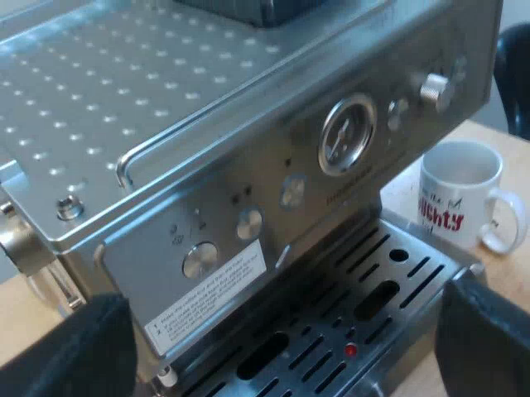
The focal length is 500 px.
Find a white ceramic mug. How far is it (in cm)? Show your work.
Pixel: (460, 192)
Endpoints: (470, 247), (478, 143)
Span in the image = √((478 - 470)² + (247 - 143)²) = 104 px
Real span ≈ 11.5 cm
Depth = focal length × real span / span in the image = 500 × 11.5 / 104 = 55.3 cm
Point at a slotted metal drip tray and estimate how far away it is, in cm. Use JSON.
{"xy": [323, 334], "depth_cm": 45.0}
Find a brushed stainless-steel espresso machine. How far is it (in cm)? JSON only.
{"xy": [199, 159], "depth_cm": 20.9}
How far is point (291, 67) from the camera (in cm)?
24.9
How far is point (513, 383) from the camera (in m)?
0.087
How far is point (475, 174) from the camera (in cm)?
56.2
